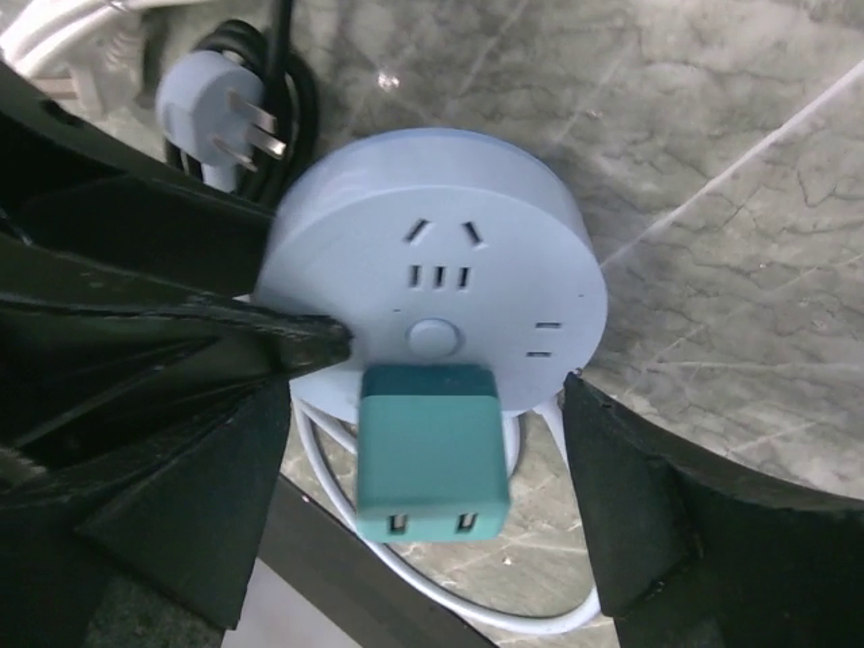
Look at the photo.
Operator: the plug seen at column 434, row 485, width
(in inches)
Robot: Best guess: 1.5 in.
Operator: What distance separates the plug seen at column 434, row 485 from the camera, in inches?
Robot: I'd say 5.2 in.
